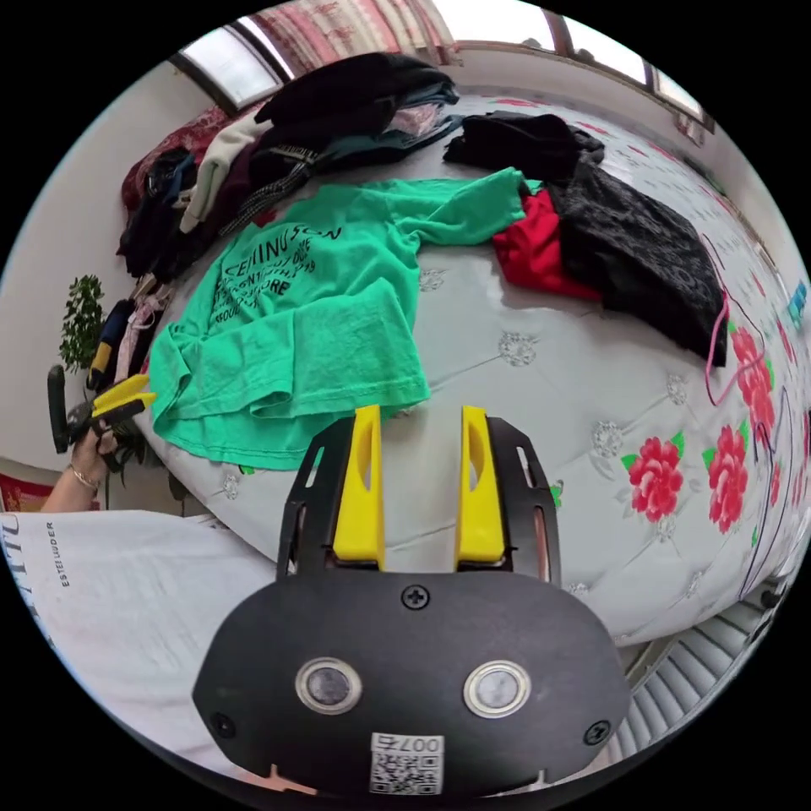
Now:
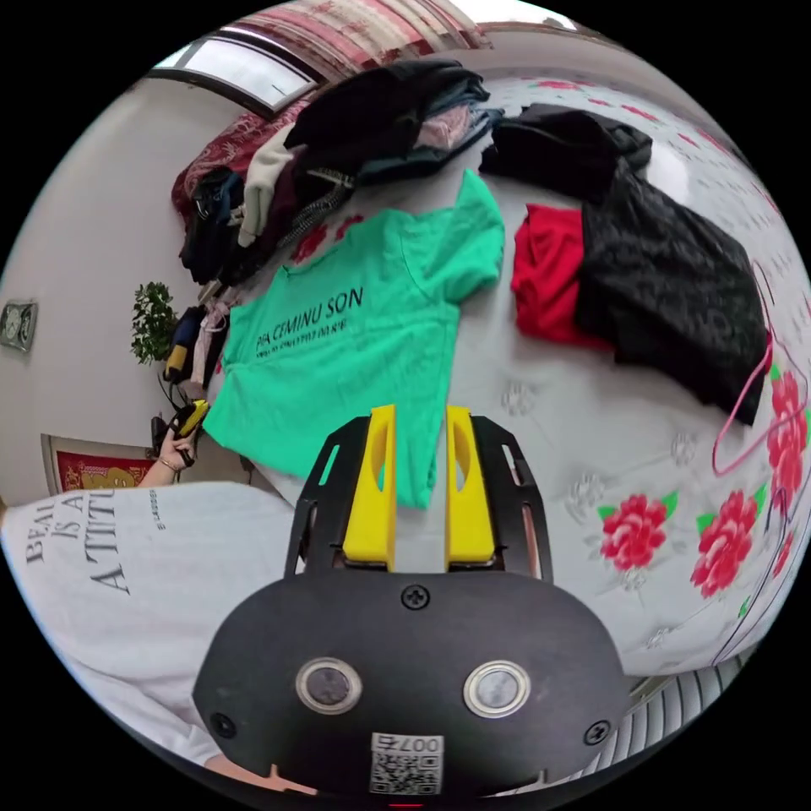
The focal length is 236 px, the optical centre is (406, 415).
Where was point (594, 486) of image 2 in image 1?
[613, 434]
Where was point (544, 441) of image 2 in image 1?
[553, 391]
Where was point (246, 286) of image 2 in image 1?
[179, 280]
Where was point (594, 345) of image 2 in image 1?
[583, 293]
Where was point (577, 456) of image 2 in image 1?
[590, 403]
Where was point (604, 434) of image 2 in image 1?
[609, 379]
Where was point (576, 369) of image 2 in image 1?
[569, 317]
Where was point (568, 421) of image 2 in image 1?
[572, 367]
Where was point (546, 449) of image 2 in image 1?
[557, 399]
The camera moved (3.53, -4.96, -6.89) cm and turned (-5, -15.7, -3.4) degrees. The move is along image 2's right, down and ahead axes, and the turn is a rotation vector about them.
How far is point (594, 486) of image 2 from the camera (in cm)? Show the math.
Match in image 1: (613, 434)
Lens distortion: too large to triangulate
Estimated depth ~ 17.2 cm
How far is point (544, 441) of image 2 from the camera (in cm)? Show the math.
Match in image 1: (553, 391)
Lens distortion: too large to triangulate
Estimated depth ~ 20.2 cm
